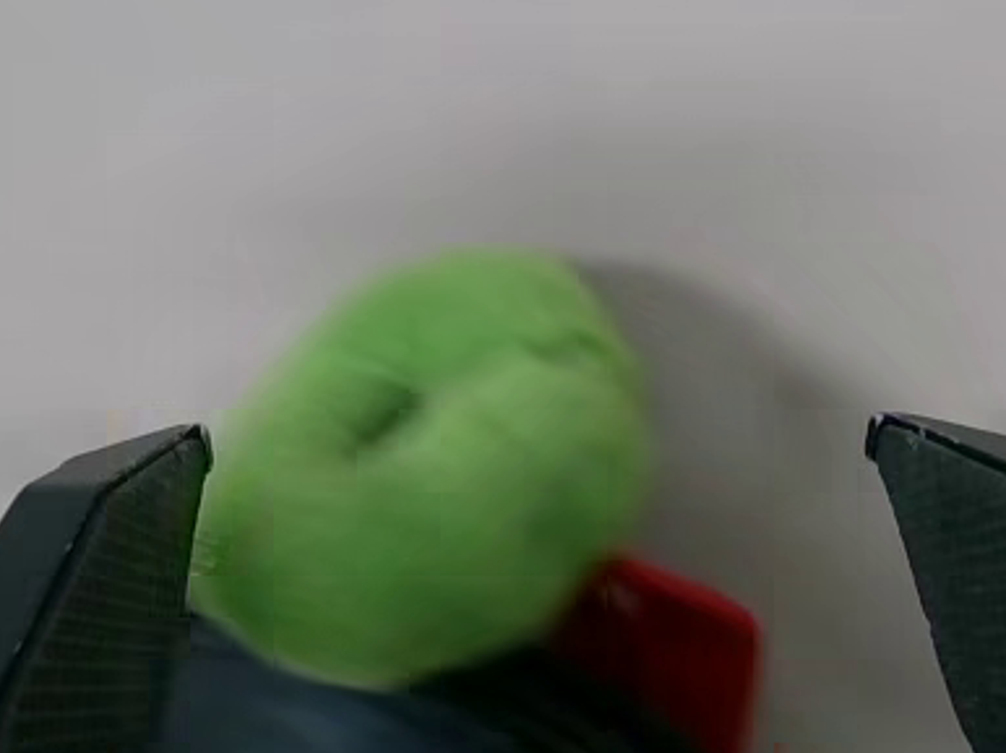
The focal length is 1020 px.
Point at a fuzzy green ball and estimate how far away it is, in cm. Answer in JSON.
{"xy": [428, 459], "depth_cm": 10.5}
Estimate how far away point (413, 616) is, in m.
0.102
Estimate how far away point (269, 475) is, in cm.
11.2
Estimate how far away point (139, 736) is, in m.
0.082
